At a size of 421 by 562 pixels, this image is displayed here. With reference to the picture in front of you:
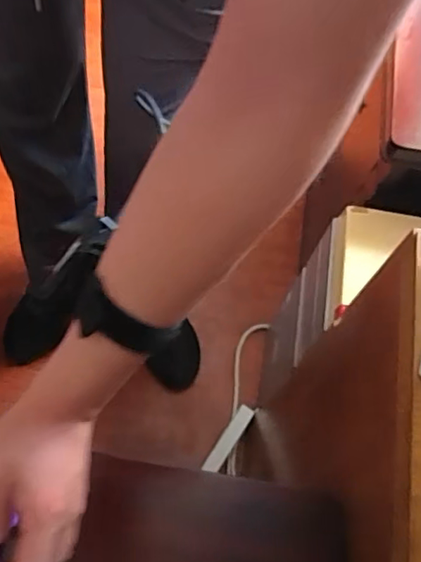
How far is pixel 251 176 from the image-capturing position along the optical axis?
28.4cm

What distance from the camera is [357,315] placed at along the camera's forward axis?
575 millimetres

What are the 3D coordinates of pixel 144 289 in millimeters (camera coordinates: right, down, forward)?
(-39, 6, 312)

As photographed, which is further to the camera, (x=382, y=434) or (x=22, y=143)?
(x=22, y=143)

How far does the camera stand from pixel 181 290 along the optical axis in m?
0.312

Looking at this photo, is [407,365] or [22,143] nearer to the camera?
[407,365]

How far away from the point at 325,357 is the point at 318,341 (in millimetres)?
51

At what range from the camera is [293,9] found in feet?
0.813

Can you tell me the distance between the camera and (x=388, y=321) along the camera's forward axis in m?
0.482

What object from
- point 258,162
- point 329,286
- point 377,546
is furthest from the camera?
point 329,286

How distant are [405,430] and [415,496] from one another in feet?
0.166

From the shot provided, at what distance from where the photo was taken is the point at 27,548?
0.988ft

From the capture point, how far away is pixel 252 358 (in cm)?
103.2

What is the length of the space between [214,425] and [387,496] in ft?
1.884

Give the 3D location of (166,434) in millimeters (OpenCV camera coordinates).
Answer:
(-79, 281, 927)

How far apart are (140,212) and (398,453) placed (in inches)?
10.14

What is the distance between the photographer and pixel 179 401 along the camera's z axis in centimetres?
97.6

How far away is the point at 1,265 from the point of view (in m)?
1.110

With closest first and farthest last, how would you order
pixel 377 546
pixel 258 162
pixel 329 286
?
pixel 258 162 < pixel 377 546 < pixel 329 286

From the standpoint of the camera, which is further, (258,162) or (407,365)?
(407,365)

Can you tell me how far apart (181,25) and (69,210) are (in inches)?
15.96

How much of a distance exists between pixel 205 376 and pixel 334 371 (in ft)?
1.457

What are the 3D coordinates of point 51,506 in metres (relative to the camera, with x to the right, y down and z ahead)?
(-0.102, 0.145, 0.311)
